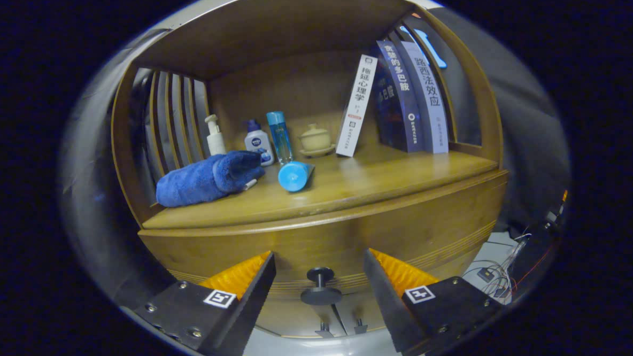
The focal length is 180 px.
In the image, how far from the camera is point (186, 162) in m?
0.311

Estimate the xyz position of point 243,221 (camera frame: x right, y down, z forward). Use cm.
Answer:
(-7.0, 4.6, 15.3)

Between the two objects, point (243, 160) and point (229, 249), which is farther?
point (243, 160)

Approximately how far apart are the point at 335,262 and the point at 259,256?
7.0 centimetres

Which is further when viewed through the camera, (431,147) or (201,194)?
(431,147)

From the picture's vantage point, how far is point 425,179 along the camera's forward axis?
15.5cm

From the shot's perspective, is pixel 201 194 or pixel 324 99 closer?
pixel 201 194

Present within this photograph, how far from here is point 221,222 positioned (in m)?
0.155

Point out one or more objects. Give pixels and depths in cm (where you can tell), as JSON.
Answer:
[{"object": "drawer knob", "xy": [321, 286]}, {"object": "blue tube", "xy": [296, 176], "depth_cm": 18.1}, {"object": "rolled blue towel", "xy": [208, 178], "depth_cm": 19.9}, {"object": "countertop", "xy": [380, 182], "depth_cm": 17.5}]

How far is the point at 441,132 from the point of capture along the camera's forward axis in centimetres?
22.5

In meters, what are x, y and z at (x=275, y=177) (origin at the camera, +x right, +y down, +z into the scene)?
(-0.068, -0.001, 0.284)

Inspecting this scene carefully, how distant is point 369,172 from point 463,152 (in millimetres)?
181

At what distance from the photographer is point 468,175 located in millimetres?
146

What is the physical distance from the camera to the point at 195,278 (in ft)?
0.529

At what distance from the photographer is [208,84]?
405 millimetres

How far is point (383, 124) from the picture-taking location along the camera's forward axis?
37.6 centimetres

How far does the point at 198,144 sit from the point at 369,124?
1.487 feet

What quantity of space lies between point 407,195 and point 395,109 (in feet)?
0.717
